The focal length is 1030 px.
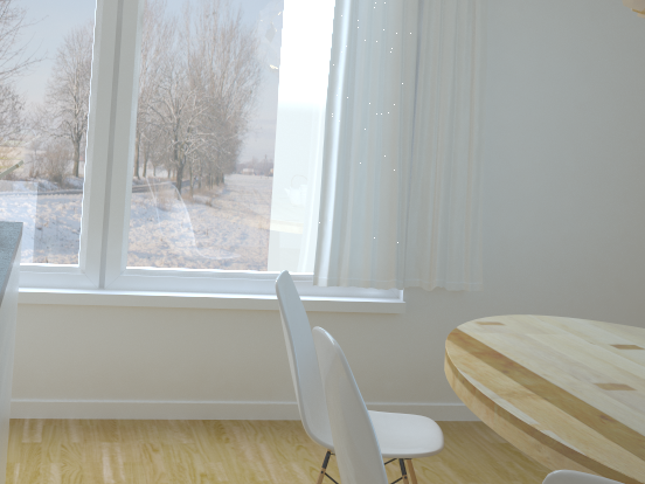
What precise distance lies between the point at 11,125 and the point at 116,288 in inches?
33.3

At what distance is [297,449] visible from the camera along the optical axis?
438 centimetres

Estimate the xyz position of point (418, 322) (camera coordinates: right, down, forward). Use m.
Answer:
(0.44, 0.36, 4.88)

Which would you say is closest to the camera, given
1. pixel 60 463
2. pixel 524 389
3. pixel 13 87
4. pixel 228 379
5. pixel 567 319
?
pixel 524 389

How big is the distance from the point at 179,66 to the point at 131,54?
22 cm

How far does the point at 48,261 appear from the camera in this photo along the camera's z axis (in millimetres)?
4519

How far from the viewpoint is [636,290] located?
5132 mm

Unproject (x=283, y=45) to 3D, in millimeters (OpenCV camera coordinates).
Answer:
(-176, -893, 4646)

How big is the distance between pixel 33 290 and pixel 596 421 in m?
2.73

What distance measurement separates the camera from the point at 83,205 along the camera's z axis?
451 cm

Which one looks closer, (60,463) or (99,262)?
(60,463)

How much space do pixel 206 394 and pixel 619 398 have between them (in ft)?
7.92

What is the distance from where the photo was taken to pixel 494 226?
16.1ft

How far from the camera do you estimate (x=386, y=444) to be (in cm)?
304

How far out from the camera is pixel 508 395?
8.39 feet

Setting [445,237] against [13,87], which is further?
[445,237]

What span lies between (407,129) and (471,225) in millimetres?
540

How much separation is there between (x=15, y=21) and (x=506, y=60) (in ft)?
7.36

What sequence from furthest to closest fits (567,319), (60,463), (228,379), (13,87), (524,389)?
(228,379) > (13,87) > (60,463) > (567,319) > (524,389)

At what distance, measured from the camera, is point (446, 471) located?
426cm

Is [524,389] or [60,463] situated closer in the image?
[524,389]

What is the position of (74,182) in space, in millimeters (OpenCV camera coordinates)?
(-1089, -255, 4500)

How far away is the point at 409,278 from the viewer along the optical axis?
15.6 feet
